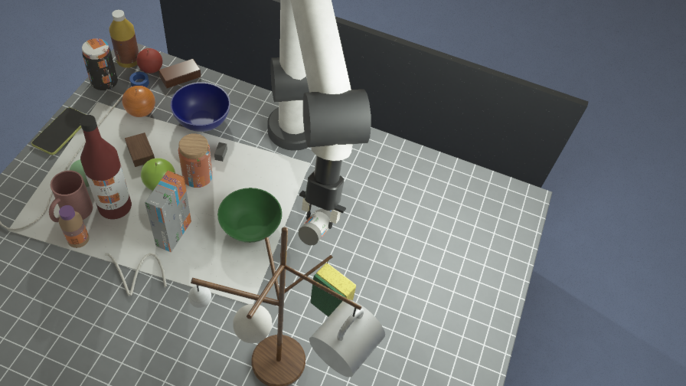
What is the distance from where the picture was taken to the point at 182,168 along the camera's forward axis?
1.580 m

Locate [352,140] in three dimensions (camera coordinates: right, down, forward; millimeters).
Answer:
(18, -98, 1259)

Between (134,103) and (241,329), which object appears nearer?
(241,329)

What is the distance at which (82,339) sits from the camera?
1388mm

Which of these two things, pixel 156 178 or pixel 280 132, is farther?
pixel 280 132

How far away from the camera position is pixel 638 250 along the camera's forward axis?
245.0 cm

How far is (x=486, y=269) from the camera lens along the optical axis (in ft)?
5.177

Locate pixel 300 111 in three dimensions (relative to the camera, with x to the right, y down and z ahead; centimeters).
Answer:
(-10.4, -20.0, 165.0)

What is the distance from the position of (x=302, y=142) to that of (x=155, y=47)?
1.391 meters

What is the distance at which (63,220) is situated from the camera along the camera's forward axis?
1.431 m

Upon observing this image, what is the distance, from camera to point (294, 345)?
1.409m

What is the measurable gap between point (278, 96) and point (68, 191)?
1.738ft

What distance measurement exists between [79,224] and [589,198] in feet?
6.158

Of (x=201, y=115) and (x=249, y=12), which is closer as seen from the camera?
(x=201, y=115)

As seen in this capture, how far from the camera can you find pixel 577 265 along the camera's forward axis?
2.389 metres

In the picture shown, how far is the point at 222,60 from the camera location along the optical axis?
7.057 feet

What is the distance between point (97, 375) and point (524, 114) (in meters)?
1.256
